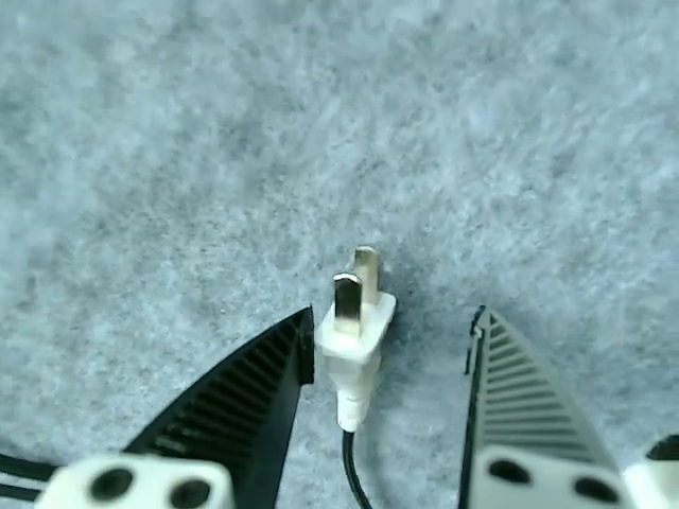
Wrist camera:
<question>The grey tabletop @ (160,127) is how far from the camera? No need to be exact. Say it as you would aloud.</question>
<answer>four inches</answer>
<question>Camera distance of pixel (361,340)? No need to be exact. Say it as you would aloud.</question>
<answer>five inches</answer>
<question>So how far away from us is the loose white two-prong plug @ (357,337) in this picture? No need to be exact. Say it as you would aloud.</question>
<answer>five inches</answer>
